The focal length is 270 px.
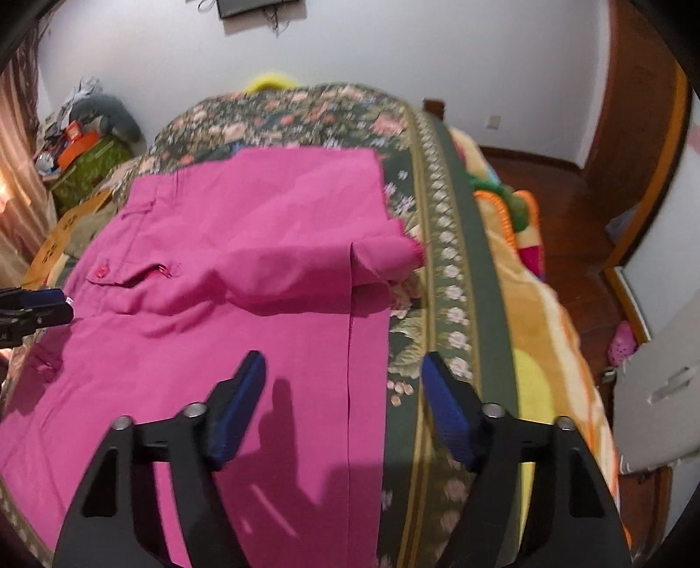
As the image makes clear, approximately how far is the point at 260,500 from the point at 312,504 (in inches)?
1.04

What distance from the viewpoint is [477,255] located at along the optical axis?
0.200m

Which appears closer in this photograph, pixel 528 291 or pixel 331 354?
pixel 331 354

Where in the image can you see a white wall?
(393, 57)

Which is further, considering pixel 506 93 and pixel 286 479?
pixel 506 93

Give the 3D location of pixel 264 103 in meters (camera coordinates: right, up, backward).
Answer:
(-0.191, 0.463, -0.535)

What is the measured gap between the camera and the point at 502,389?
0.446 ft

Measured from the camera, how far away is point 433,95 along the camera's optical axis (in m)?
1.115

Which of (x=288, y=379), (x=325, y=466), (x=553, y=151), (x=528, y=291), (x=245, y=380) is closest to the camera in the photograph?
(x=245, y=380)

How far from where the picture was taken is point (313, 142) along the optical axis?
29.8 centimetres

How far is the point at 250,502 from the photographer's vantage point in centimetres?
9.9

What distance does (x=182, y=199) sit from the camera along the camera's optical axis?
0.838 ft

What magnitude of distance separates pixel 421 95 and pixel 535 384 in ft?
4.944

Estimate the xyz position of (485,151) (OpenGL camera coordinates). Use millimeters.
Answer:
(902, 873, -1365)

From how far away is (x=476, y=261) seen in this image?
0.197m

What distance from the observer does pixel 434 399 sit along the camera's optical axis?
0.093 metres

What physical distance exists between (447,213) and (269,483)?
0.247 meters

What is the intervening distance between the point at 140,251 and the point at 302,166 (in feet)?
0.627
